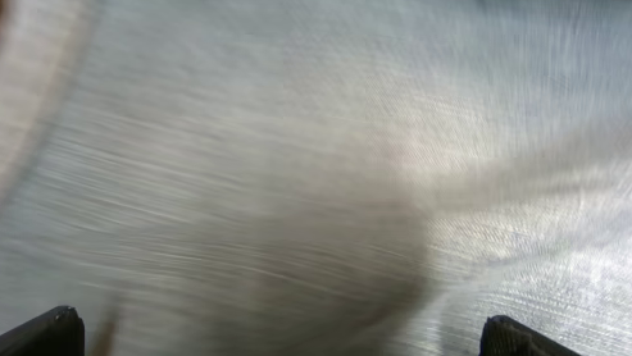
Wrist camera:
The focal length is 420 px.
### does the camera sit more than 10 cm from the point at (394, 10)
yes

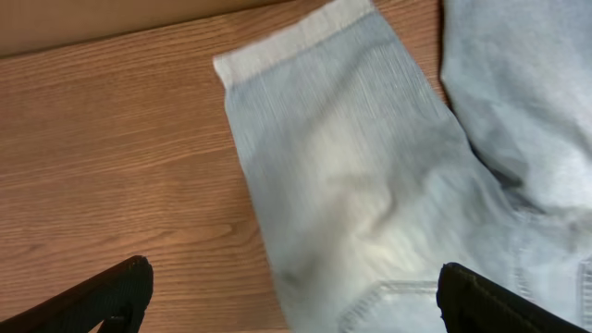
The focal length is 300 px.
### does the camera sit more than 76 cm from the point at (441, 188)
no

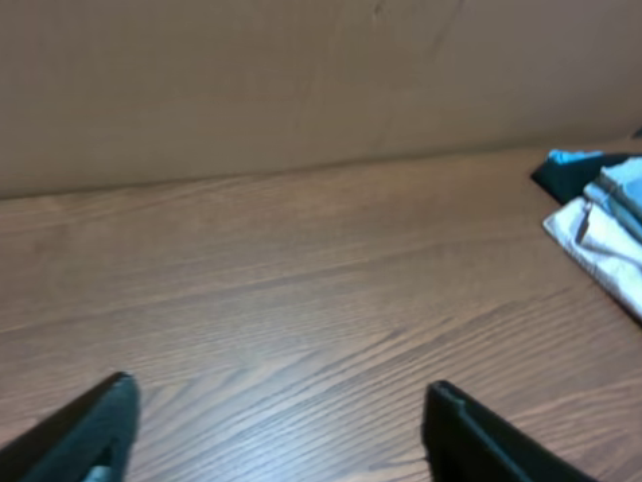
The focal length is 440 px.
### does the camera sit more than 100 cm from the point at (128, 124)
no

